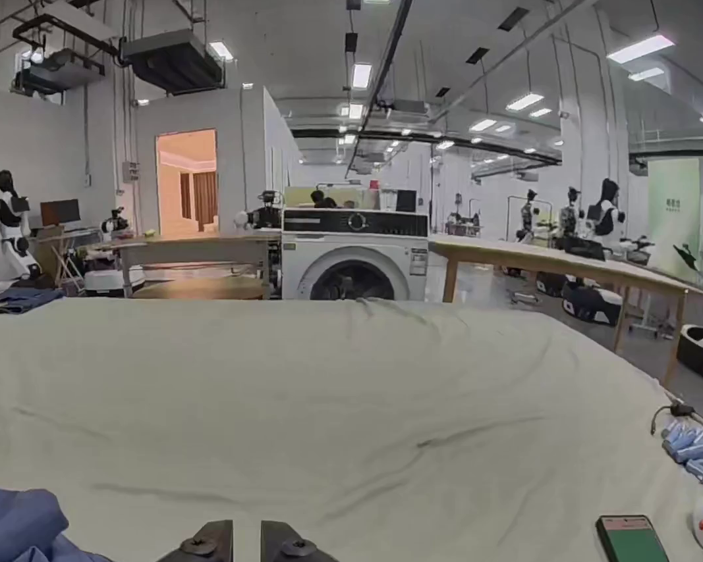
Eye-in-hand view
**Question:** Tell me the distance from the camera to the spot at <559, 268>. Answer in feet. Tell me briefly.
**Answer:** Maybe 5ft.

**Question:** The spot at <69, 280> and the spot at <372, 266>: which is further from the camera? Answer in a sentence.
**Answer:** The spot at <69, 280> is more distant.

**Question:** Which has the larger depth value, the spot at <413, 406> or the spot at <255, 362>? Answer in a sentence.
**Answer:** I'd go with the spot at <255, 362>.

